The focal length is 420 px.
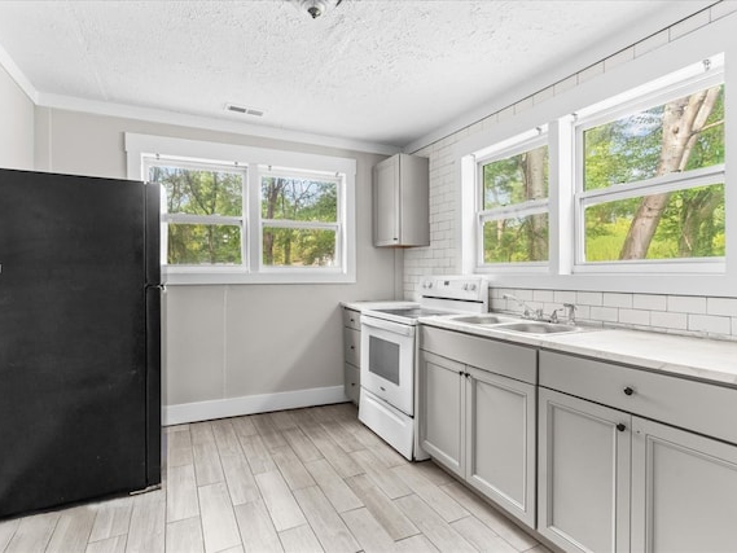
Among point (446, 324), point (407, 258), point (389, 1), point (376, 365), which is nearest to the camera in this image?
point (389, 1)

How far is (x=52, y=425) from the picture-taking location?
2222mm

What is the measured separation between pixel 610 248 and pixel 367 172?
2.42 meters

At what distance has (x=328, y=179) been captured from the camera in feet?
13.4

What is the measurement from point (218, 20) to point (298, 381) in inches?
112

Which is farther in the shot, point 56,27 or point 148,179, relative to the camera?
point 148,179

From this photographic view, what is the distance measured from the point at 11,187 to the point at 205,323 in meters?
1.68

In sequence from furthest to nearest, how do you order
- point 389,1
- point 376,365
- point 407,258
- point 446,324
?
point 407,258
point 376,365
point 446,324
point 389,1

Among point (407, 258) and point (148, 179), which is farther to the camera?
point (407, 258)

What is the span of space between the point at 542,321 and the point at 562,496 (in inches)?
41.6

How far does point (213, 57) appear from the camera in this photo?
8.25 ft

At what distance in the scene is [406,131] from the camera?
3822 mm

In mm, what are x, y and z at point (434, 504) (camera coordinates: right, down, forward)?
(354, 1219, 2231)

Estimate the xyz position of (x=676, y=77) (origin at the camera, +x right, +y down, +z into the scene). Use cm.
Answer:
(151, -98, 202)

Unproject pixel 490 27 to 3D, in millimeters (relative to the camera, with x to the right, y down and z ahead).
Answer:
(634, -1292, 2163)

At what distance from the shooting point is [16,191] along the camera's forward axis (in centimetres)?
215

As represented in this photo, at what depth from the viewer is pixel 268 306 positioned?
3.77m

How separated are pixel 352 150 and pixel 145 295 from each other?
2.44 metres

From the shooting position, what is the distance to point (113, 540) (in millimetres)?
1972

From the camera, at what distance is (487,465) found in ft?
7.09

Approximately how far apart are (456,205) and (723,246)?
6.16 feet

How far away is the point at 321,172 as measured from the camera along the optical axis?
3.99m

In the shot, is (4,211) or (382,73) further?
(382,73)
